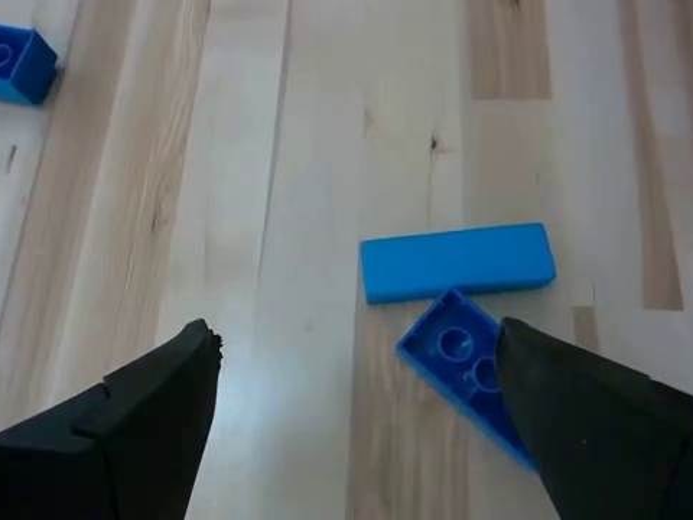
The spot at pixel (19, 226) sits 21.7 centimeters from the camera.
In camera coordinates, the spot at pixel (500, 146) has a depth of 22.4 centimeters.
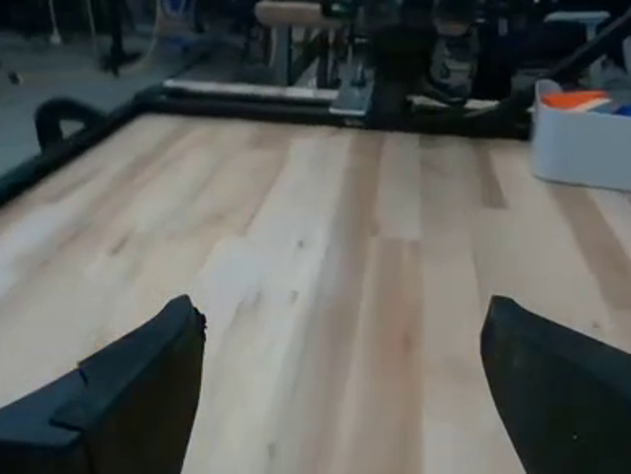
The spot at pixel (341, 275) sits 42.2 centimeters from the camera.
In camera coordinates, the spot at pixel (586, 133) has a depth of 55.9 centimeters.
